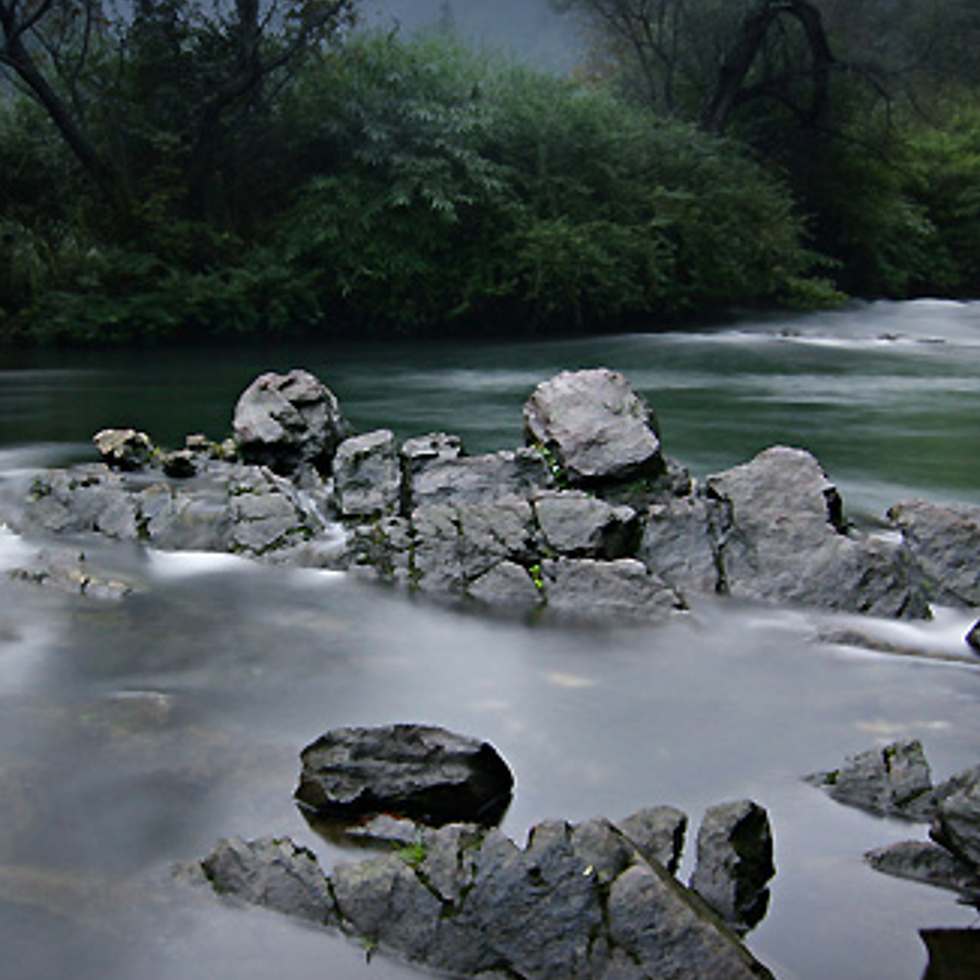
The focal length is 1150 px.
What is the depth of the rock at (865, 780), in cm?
294.3
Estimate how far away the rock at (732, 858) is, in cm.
246.9
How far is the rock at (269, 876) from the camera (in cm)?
249.2
